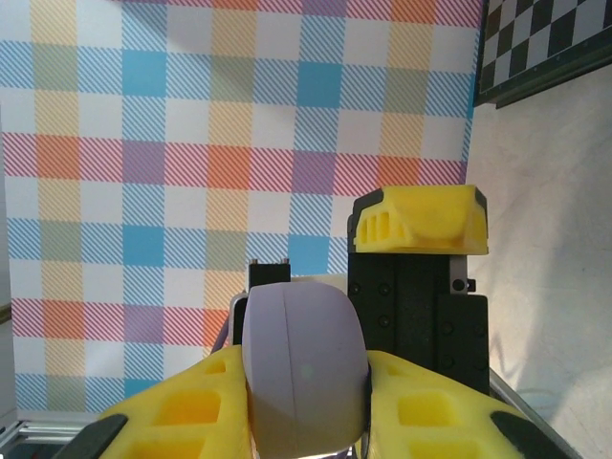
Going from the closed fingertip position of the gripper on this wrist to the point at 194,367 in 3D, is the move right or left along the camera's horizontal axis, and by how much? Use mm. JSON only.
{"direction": "left", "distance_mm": 24}

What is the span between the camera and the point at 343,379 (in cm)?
7.9

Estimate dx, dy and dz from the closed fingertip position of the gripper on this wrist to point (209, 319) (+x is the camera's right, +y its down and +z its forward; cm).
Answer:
(-20.2, 16.0, 72.8)

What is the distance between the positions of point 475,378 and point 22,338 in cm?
97.1

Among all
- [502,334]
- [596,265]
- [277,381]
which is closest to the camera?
[277,381]

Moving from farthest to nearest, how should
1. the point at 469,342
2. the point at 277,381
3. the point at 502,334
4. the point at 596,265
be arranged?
the point at 502,334
the point at 596,265
the point at 469,342
the point at 277,381

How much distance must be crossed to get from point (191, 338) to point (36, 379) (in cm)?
37.0

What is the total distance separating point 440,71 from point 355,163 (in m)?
0.25

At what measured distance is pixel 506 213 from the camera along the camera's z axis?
0.58 meters

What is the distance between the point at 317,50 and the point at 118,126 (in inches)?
17.04

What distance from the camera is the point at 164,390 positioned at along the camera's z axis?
7.1 centimetres

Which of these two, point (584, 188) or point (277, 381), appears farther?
point (584, 188)

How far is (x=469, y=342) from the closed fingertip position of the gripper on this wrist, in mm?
119

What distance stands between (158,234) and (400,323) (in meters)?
0.70

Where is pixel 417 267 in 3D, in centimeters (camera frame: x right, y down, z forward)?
(5.8, 1.8, 18.9)

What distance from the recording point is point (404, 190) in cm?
13.5

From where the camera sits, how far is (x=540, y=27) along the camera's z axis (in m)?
0.46

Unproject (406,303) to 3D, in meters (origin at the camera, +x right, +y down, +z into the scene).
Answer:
(0.053, 0.036, 0.188)

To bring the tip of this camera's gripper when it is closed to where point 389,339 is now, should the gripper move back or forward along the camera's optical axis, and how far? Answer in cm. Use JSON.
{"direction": "forward", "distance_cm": 9.4}

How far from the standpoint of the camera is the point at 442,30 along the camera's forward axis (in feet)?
2.44

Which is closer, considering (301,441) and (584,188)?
(301,441)

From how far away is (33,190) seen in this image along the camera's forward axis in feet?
2.55

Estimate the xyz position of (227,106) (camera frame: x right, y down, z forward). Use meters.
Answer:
(-0.150, -0.251, 0.757)

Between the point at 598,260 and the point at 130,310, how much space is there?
0.82 meters

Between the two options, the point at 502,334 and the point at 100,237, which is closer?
the point at 502,334

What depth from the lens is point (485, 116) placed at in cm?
66.2

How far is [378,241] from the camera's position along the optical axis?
5.83 inches
